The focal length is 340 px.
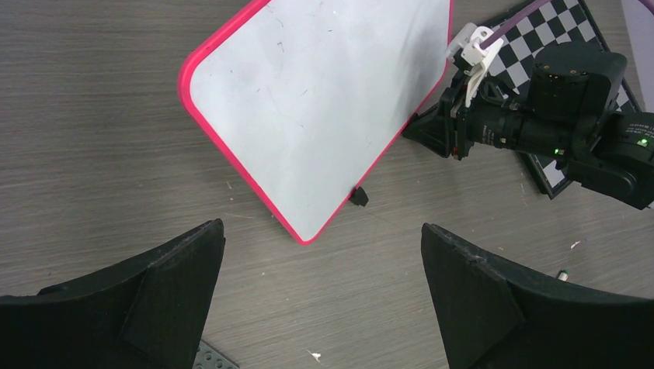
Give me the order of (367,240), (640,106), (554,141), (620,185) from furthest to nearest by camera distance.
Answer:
(640,106)
(367,240)
(554,141)
(620,185)

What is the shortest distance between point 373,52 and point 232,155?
18.9 centimetres

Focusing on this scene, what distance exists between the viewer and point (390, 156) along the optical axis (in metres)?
0.499

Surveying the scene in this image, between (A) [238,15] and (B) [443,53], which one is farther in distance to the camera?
(B) [443,53]

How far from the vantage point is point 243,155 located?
0.875 ft

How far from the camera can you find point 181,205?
403 millimetres

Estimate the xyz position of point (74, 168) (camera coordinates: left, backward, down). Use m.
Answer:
(0.284, -0.373, -0.018)

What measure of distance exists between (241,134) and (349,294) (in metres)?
0.289

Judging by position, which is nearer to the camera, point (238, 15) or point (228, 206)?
point (238, 15)

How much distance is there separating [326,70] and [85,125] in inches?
11.46

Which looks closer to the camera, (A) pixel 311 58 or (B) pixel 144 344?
(B) pixel 144 344

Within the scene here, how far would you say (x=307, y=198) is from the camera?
37.2 cm

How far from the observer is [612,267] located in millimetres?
615

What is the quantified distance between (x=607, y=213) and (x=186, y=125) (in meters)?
0.749

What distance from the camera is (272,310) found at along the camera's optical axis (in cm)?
42.0

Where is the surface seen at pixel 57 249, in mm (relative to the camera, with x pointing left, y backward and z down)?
(292, -359, 70)

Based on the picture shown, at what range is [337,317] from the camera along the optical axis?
0.445 meters

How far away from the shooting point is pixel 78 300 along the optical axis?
0.204 feet

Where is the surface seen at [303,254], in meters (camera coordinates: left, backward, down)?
(0.031, -0.441, 0.093)

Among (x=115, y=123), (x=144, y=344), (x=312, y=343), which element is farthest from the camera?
(x=312, y=343)

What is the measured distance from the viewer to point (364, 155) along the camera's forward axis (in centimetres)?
43.7

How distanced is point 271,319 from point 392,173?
10.32 inches

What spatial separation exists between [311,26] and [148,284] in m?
0.235
